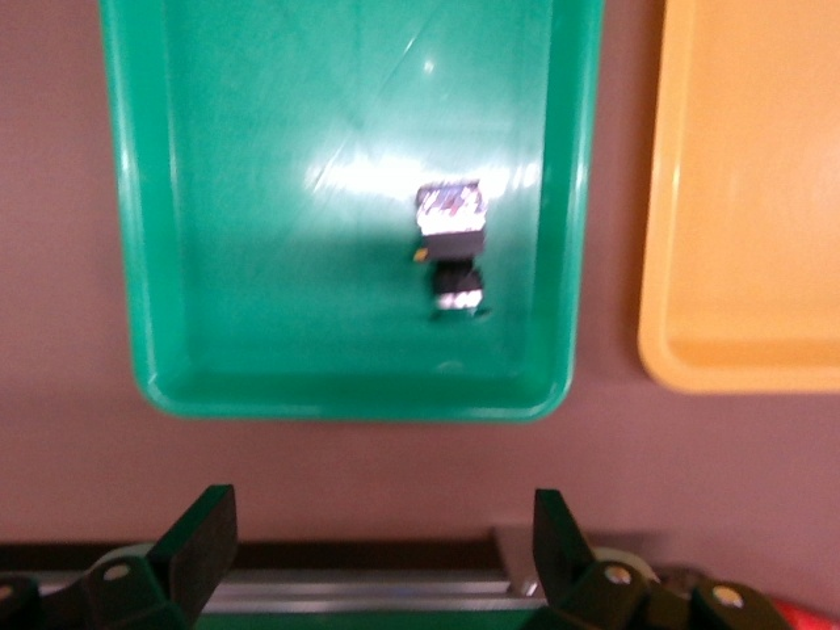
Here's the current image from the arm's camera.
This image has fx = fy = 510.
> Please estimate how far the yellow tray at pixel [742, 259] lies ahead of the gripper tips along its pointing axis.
About 0.150 m.
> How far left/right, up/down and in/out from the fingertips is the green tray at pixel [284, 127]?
Left 0.066 m; up 0.151 m; forward 0.141 m.
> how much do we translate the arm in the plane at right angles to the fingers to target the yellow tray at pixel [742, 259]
Right 0.206 m; up 0.078 m.
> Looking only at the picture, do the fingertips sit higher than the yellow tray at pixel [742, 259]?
No.
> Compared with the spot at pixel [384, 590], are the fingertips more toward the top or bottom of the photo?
Top.
